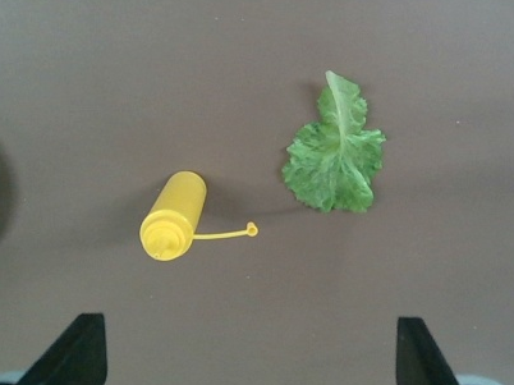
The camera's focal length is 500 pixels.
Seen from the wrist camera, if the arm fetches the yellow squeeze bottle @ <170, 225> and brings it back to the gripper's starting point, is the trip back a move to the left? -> no
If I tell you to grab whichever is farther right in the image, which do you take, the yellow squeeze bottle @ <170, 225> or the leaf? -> the leaf
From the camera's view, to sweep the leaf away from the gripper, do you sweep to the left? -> no
